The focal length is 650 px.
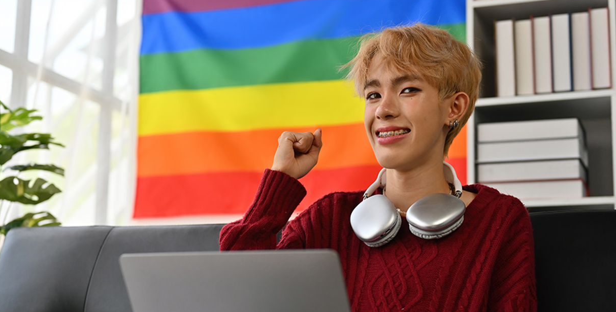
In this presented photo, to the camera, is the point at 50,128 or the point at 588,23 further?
the point at 50,128

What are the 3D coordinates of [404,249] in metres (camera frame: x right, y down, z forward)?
(0.19, 0.18, 1.27)

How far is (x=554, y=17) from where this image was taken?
83.0 inches

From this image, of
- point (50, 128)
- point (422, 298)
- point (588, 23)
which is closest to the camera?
point (422, 298)

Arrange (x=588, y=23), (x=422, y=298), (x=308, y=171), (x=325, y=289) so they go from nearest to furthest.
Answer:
(x=325, y=289)
(x=422, y=298)
(x=308, y=171)
(x=588, y=23)

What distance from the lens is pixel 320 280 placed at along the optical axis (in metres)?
0.74

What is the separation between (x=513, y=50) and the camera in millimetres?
2138

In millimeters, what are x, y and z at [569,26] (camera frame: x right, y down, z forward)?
(838, -416, 2081)

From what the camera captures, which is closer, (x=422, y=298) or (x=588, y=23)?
(x=422, y=298)

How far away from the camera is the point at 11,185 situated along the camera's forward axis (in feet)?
6.60

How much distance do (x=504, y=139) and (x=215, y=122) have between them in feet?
3.88

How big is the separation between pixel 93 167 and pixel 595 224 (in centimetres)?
205

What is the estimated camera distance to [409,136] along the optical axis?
1.31 m

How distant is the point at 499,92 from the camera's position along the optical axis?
2.13 meters

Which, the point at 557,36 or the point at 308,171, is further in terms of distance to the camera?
the point at 557,36

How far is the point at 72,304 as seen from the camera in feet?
4.97

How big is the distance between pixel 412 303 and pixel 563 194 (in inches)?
40.4

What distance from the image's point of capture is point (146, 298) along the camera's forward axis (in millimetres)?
822

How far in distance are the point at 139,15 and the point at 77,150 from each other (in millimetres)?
674

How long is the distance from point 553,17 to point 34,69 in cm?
185

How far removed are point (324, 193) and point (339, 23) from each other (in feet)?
2.26

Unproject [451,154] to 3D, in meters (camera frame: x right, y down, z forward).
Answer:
(0.51, 0.00, 2.32)

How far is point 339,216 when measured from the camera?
1.40 m
